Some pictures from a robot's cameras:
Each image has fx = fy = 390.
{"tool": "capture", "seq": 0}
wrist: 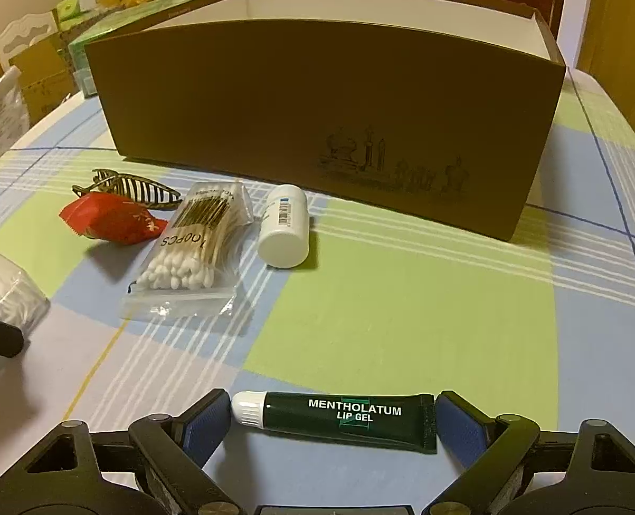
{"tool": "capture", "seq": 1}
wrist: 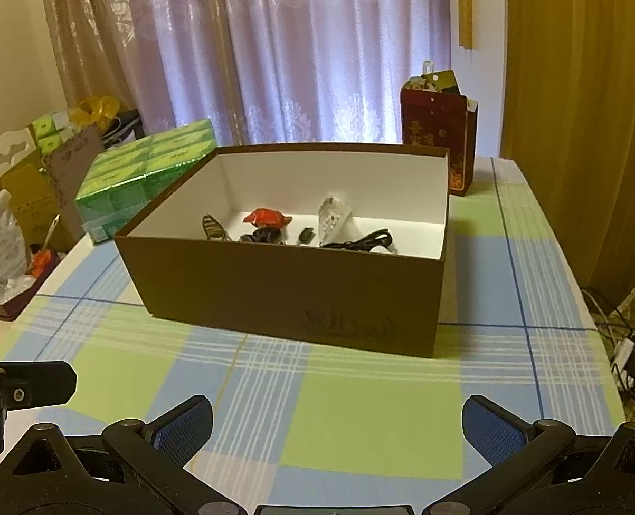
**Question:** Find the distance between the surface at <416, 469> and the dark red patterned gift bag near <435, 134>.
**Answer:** about 457 mm

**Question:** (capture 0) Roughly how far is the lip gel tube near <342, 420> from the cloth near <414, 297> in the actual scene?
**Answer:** about 88 mm

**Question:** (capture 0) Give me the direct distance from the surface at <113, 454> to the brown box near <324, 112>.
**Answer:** about 196 mm

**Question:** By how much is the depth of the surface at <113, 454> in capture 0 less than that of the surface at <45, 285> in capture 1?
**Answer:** 461 mm

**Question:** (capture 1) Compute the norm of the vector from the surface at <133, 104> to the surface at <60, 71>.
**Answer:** about 514 mm

